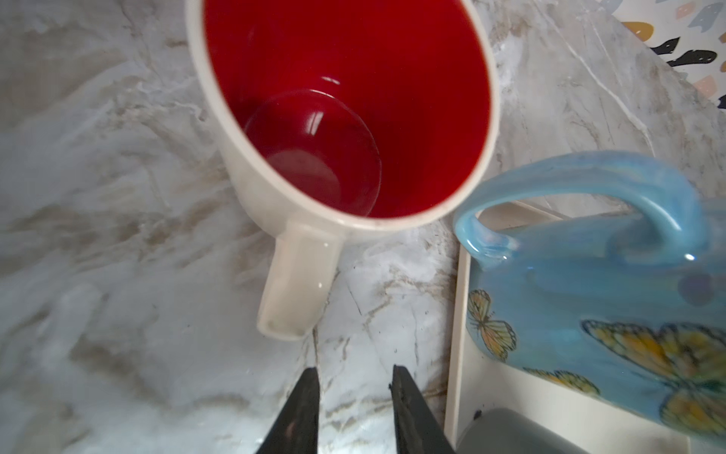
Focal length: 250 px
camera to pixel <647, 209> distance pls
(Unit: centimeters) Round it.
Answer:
8 cm.
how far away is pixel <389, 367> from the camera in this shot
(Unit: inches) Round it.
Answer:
I'd estimate 6 in.
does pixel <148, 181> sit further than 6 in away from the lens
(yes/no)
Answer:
no
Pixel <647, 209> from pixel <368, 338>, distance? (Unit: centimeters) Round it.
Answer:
Just about 12 cm.
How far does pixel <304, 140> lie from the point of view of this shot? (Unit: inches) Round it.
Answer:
About 5 in from the camera.
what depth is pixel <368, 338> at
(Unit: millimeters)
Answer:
Its depth is about 140 mm.
